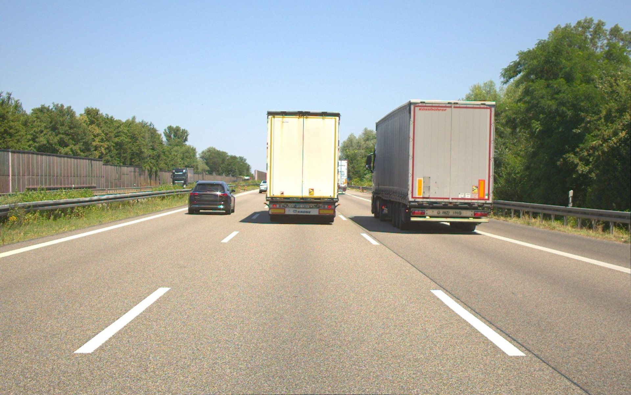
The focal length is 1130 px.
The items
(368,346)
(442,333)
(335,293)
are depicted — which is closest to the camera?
(368,346)

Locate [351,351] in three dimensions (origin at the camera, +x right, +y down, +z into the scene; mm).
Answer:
(352, 1429, 10309)

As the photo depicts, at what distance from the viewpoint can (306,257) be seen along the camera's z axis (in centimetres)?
2225

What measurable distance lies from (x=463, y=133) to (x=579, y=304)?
1889cm

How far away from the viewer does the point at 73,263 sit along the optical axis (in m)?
20.0

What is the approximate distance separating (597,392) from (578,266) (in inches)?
502

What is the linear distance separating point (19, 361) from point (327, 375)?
2.68 meters

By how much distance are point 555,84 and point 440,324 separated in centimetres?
4070

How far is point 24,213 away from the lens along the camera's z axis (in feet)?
106

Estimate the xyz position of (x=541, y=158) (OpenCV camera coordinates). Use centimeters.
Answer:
(1053, -159, 5195)

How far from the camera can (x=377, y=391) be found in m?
8.23

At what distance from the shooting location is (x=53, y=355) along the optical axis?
9.79 meters

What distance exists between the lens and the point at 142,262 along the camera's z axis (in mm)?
20396

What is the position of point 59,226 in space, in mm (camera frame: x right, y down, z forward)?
(-7487, 962, 33280)

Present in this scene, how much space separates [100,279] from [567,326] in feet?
25.3

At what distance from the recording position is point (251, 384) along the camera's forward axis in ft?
27.6

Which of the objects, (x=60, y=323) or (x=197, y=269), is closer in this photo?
(x=60, y=323)

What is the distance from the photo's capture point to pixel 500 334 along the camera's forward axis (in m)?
11.3

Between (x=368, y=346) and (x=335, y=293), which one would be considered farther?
(x=335, y=293)

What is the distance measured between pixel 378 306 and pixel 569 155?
38.8 meters

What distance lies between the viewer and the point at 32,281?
16.6 m

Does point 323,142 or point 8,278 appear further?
point 323,142

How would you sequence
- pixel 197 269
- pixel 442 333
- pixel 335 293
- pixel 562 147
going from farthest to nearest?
pixel 562 147
pixel 197 269
pixel 335 293
pixel 442 333
